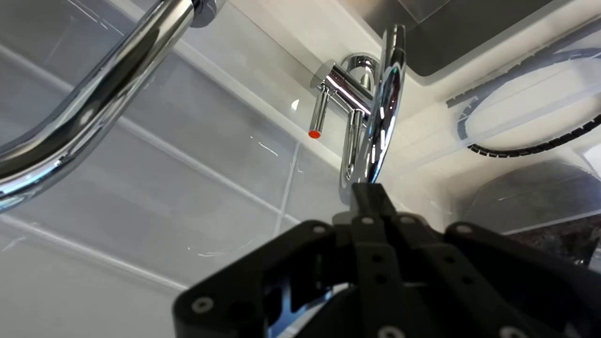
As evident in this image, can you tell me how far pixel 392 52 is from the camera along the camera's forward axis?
229 millimetres

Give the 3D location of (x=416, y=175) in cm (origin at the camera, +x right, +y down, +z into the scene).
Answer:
(18.5, 0.9, 56.2)

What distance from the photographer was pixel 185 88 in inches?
13.04

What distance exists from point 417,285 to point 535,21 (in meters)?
0.391

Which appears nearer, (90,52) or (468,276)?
(468,276)

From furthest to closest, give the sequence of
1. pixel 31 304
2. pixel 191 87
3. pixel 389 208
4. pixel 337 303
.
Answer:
pixel 191 87 > pixel 31 304 > pixel 389 208 > pixel 337 303

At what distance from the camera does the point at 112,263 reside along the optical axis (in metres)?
0.242

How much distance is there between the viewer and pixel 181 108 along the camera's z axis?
1.053 ft

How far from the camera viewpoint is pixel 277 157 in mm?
385

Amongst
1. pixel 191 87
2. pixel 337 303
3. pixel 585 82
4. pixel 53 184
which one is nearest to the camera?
pixel 337 303

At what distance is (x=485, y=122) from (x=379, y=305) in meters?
0.442

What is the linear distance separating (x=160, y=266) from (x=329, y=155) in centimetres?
24.2

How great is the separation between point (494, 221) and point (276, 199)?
353 millimetres

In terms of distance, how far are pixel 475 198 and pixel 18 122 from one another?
599mm

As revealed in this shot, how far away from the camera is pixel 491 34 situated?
414 millimetres

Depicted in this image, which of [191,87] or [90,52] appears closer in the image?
[90,52]

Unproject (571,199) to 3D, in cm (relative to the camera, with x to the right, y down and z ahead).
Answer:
(35.1, 3.8, 45.2)

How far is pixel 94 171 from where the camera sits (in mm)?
254

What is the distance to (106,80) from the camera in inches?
8.19

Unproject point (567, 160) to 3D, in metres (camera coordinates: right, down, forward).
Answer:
(0.382, -0.014, 0.497)

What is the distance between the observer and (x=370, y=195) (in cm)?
15.1

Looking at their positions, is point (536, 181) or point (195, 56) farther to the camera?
point (536, 181)

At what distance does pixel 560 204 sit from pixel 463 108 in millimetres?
184
